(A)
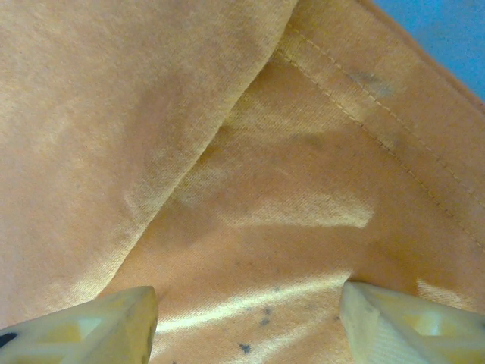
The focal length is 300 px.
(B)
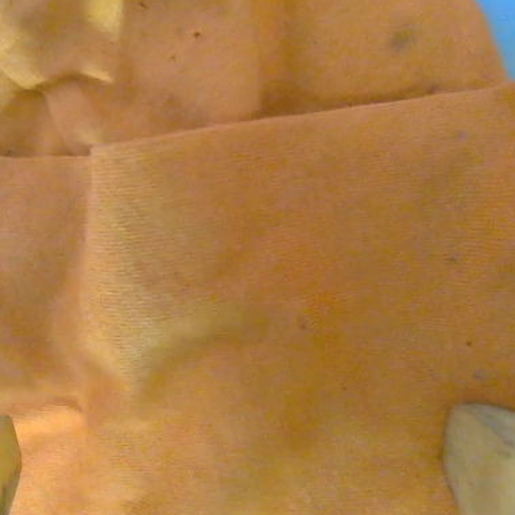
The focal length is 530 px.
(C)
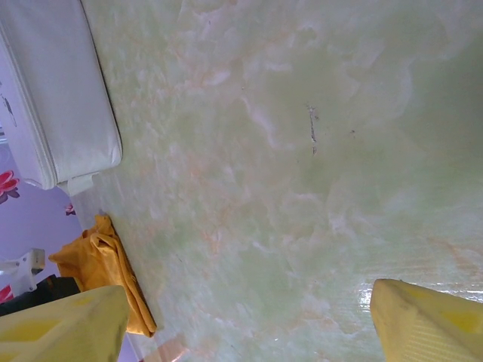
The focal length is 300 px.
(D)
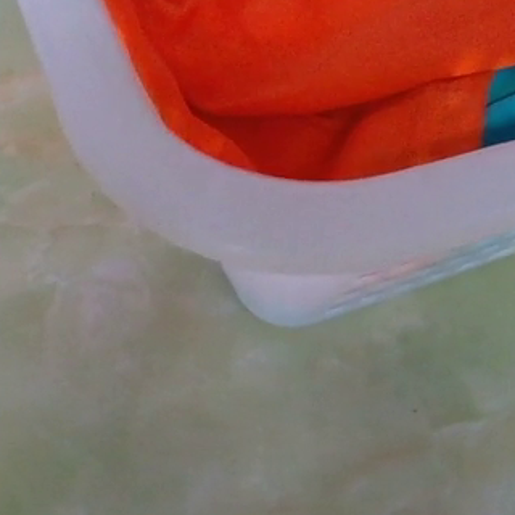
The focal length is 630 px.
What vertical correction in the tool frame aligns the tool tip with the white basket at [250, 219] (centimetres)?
up 4.0

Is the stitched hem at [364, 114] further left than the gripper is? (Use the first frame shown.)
No

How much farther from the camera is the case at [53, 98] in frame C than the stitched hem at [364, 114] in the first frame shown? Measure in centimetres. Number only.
23.7

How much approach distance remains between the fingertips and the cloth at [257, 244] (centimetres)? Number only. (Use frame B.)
1.8

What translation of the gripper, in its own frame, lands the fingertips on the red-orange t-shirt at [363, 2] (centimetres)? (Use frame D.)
right 3.2, up 6.1, forward 11.0

